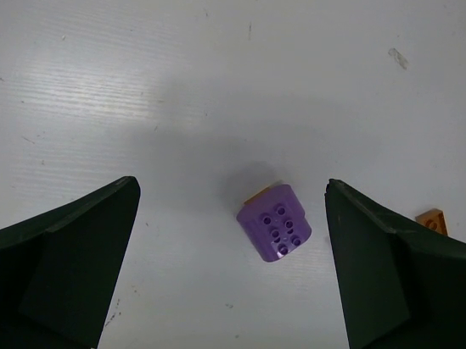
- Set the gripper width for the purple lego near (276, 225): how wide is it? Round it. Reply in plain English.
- That'd be about 6 cm.
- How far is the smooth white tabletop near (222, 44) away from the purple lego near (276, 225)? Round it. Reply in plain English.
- I get 18 cm.
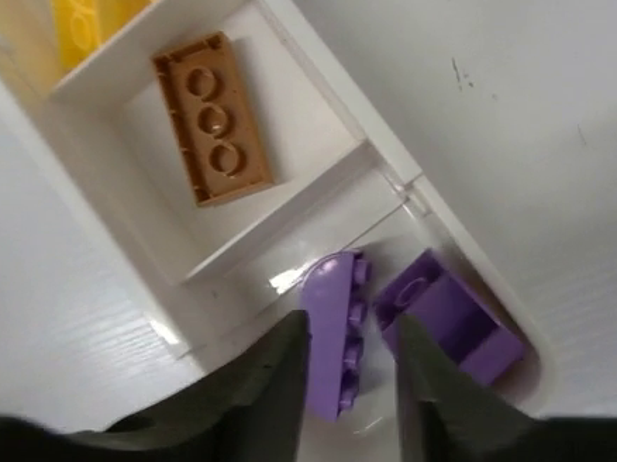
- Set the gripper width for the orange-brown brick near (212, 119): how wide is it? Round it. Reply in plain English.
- That'd be about 3 cm.
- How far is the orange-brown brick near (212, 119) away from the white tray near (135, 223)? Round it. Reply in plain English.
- I get 6 cm.
